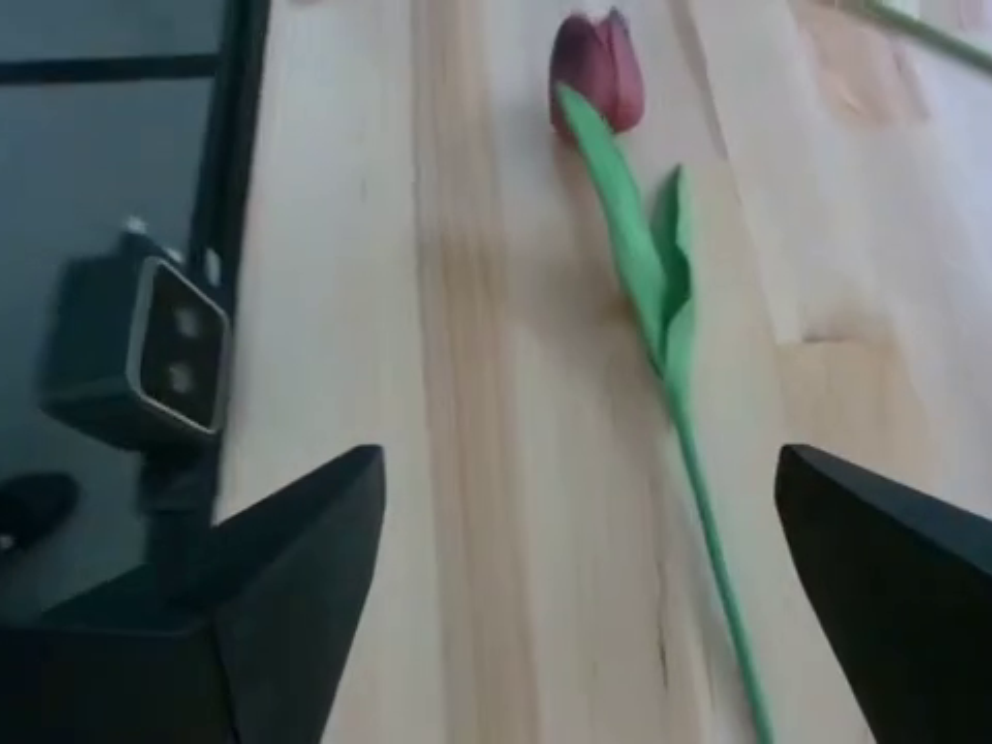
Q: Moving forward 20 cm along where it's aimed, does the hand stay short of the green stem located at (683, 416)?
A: No
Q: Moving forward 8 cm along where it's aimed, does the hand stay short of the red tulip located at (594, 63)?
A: Yes
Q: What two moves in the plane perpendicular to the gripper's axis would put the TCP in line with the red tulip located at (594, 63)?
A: Right 1.0 cm, then up 7.2 cm
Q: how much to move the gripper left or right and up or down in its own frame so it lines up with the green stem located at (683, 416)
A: Right 3.8 cm, then down 3.8 cm
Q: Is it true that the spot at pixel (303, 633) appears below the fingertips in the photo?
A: Yes
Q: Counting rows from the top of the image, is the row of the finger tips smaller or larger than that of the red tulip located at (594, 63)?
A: Larger
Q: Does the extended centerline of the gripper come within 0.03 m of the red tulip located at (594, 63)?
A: No
